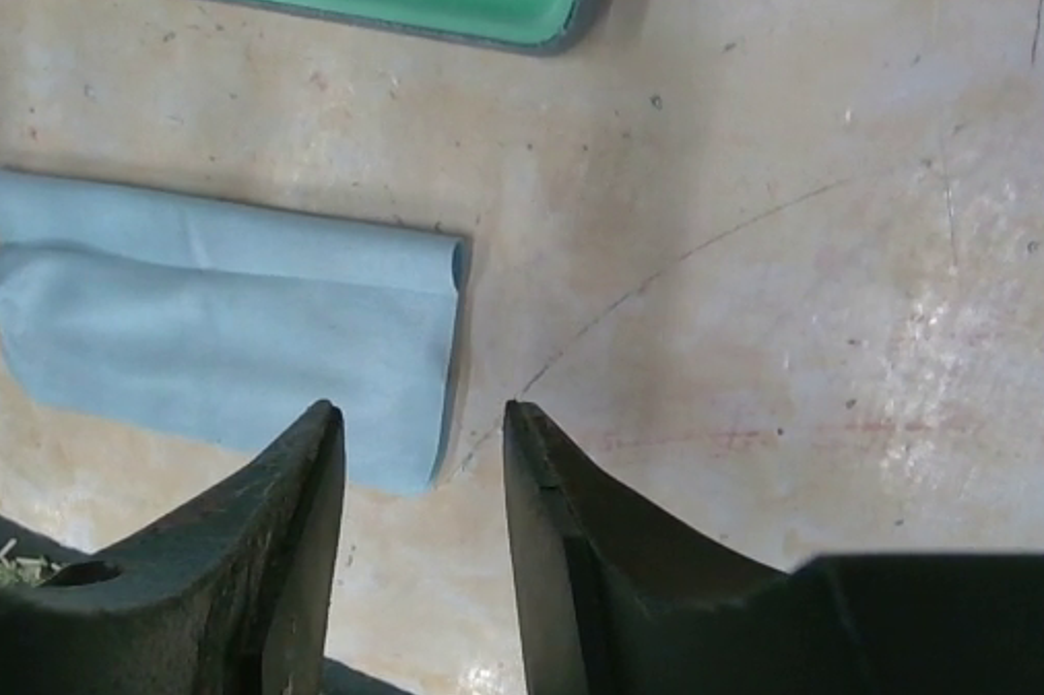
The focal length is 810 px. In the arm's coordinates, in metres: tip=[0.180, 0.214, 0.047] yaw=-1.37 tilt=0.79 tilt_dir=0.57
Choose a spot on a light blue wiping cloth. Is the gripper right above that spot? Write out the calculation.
Light blue wiping cloth: at (161, 310)
Spot straight below the gripper: (487, 370)
Error right in the picture ≈ -0.088 m
Error up in the picture ≈ 0.009 m
Picture right, in the arm's axes = (cos(yaw), sin(yaw)) = (cos(-1.37), sin(-1.37)) = (0.199, -0.980)
Picture up, in the arm's axes = (-sin(yaw), cos(yaw)) = (0.980, 0.199)
Move = error right · picture right + error up · picture up = -0.088 · (0.199, -0.980) + 0.009 · (0.980, 0.199) = (-0.009, 0.088) m
New position = tip + move = (0.180, 0.214) + (-0.009, 0.088) = (0.171, 0.302) m
Distance to move = √((-0.009)² + 0.088²) = 0.088 m
Lined up (within 0.02 m)? 0.088 ≥ 0.02, so no
